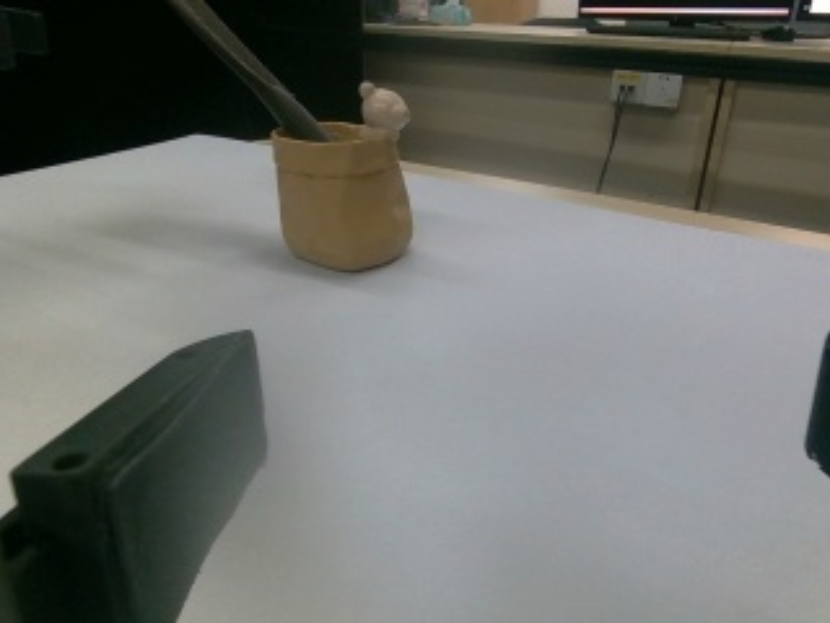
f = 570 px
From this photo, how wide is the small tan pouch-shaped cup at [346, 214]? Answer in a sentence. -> From the image, the width of the small tan pouch-shaped cup at [346, 214] is estimated at 76mm.
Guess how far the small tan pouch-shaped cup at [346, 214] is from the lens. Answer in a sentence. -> Along the camera's viewing axis, the small tan pouch-shaped cup at [346, 214] is 330mm out.
